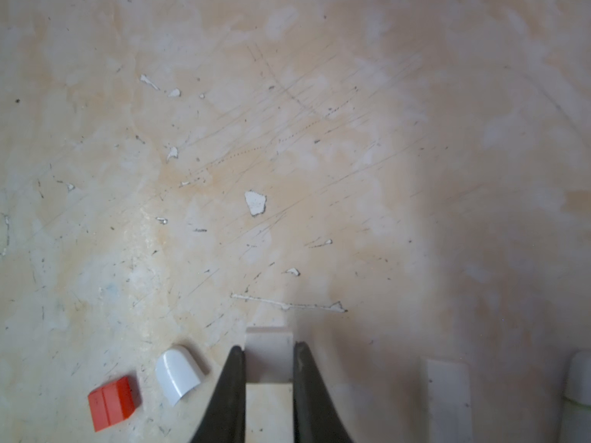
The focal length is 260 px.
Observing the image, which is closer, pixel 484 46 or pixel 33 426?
pixel 33 426

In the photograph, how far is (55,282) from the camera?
5.01 inches

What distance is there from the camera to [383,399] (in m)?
0.13

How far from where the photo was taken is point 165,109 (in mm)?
144

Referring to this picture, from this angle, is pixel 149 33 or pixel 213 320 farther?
pixel 149 33

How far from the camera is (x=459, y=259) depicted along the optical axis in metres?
0.14

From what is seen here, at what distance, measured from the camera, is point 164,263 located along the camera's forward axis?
13.2 cm

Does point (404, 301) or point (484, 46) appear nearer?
point (404, 301)

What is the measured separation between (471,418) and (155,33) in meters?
0.26

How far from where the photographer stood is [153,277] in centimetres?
13.1

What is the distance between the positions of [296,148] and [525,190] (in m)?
0.12

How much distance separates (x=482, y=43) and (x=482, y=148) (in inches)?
2.38

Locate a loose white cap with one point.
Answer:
[178, 373]

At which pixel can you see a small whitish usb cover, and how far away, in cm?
(268, 351), 9.3 cm

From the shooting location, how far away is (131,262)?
0.430 feet

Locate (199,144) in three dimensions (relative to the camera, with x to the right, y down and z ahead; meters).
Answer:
(-0.056, -0.041, 0.142)

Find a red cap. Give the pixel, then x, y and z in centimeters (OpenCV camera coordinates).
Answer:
(113, 401), at (-8.6, 8.0, 11.5)

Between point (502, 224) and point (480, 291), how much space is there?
1.34 inches

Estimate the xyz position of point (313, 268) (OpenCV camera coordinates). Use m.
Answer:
(0.008, 0.023, 0.136)

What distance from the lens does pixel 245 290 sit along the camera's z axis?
0.435 feet
